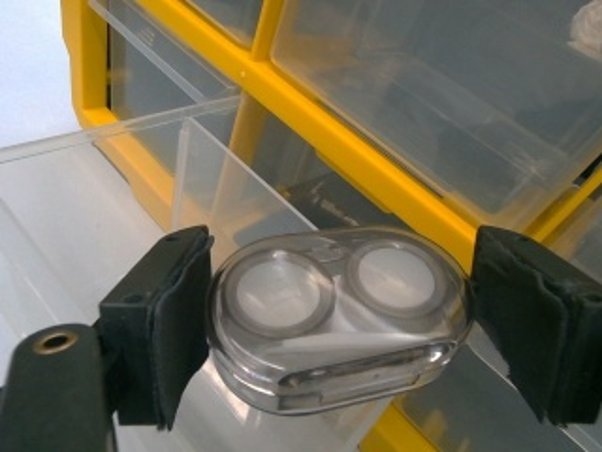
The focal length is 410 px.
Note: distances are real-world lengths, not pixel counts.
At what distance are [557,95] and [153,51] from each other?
0.566 ft

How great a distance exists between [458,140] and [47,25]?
393 millimetres

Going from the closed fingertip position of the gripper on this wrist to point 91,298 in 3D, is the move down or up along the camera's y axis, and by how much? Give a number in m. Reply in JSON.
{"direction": "down", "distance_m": 0.028}

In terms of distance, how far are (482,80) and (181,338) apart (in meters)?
0.10

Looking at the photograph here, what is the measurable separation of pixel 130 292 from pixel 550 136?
0.355 feet

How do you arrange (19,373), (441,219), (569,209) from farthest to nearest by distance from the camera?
1. (441,219)
2. (569,209)
3. (19,373)

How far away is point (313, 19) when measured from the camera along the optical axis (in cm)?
14.3

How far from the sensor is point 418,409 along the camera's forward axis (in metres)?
0.17

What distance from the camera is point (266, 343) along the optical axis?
0.240 feet

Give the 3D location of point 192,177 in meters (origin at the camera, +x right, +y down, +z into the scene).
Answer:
(-0.043, -0.019, 0.166)

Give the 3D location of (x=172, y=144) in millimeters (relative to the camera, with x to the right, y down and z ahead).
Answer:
(-49, -31, 158)

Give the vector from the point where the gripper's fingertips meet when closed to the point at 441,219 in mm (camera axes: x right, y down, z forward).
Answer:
(34, -9, 19)

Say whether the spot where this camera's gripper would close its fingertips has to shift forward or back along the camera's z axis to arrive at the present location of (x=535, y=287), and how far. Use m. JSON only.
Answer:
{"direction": "back", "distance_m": 0.041}

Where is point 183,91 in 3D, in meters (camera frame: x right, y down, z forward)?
(-0.056, -0.064, 0.196)

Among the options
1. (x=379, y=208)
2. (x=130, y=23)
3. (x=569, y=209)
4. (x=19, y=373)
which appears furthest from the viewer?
(x=130, y=23)

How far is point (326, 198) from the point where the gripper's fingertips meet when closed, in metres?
0.06

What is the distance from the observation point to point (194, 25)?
0.576ft

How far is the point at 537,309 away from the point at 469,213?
0.06 meters

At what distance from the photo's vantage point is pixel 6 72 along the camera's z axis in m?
0.30

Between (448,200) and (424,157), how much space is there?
16mm

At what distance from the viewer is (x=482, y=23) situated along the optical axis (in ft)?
0.36

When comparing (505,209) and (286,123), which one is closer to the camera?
(505,209)

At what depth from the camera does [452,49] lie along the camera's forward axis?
0.12 metres

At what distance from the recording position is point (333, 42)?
0.14 meters

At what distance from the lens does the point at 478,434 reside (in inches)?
6.13

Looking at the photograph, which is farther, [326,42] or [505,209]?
[326,42]

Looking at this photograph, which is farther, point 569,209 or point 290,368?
point 569,209
